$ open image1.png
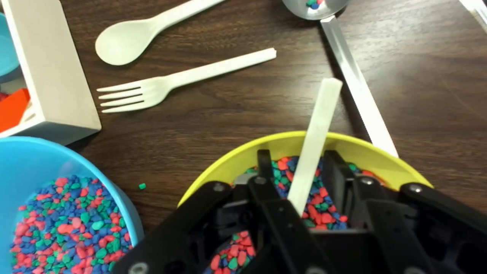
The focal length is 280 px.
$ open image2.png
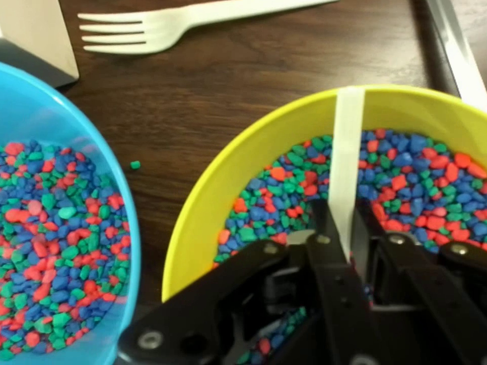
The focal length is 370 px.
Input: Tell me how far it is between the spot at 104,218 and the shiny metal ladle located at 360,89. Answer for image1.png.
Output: around 8.9 inches
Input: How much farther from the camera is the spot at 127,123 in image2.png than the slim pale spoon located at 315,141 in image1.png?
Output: 2.8 inches
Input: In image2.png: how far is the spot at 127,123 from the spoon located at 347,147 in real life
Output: around 5.4 inches
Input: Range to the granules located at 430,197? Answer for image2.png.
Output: around 6.8 inches
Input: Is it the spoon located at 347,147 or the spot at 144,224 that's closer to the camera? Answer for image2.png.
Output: the spoon located at 347,147
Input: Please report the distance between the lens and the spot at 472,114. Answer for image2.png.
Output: around 5.7 inches
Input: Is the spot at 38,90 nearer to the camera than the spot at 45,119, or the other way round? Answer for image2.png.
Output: the spot at 38,90
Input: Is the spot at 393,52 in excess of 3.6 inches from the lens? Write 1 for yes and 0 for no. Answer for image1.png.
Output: 1
